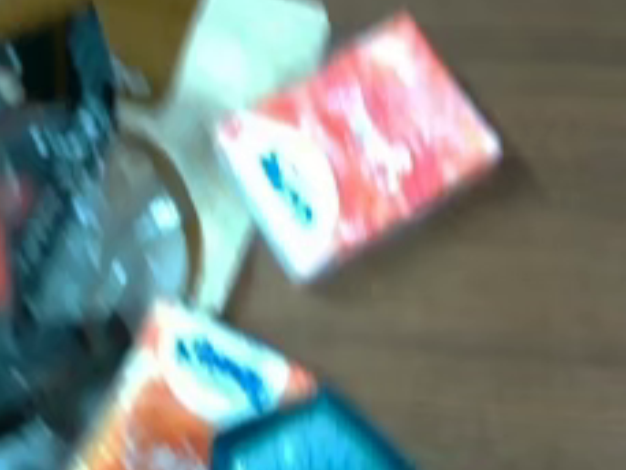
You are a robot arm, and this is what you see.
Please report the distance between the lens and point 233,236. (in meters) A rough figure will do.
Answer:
Its depth is about 0.29 meters.
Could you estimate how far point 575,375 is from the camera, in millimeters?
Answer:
Close to 274 millimeters.
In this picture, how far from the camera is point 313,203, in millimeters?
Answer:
263 millimeters, roughly.
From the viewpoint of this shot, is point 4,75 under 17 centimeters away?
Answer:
no
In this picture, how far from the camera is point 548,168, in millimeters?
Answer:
The depth is 295 millimeters.
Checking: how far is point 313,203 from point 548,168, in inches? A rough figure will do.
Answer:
About 3 inches, straight-line.
